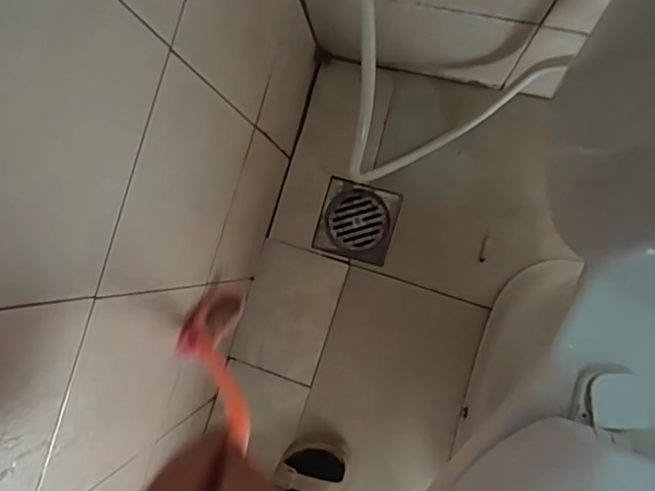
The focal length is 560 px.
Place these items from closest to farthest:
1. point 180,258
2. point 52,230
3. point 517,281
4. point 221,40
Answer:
point 52,230
point 221,40
point 180,258
point 517,281

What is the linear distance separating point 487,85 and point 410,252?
27.1 centimetres

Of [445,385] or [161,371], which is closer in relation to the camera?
[161,371]

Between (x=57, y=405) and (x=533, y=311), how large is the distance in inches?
22.34

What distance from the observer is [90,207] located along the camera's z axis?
38.1cm

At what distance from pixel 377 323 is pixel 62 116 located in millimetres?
625

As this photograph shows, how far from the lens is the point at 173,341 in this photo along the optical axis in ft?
2.047

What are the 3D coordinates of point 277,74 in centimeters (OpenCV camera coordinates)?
(-6.2, -21.0, 68.3)

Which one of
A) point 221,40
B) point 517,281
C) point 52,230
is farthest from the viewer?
point 517,281

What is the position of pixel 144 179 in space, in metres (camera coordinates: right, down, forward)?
(-0.146, -0.053, 0.436)

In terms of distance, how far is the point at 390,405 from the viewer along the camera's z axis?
858mm

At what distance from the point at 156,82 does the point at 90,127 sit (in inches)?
3.15

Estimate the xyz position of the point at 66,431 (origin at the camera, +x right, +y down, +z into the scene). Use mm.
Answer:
(-211, 150, 441)

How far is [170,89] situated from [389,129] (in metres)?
0.485

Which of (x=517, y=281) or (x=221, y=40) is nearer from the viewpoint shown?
(x=221, y=40)

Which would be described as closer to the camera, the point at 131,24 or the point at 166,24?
the point at 131,24

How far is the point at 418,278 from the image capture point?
85.8 cm

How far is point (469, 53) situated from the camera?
0.826 m

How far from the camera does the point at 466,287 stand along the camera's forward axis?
0.843 m

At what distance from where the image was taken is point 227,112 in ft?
1.833

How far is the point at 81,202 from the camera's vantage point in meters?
0.368

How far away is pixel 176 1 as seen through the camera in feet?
1.345

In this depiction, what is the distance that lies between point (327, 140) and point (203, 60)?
41.2 centimetres
